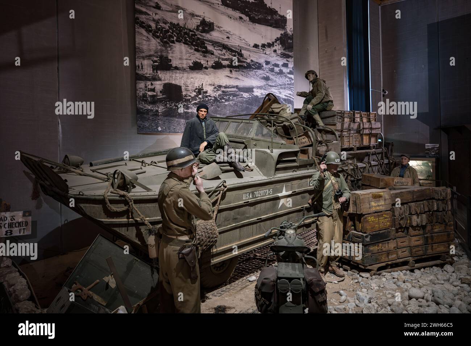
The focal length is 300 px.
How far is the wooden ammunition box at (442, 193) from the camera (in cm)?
508.6
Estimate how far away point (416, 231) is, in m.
5.055
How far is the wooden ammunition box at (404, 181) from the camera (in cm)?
586.3
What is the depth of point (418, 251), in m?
5.043
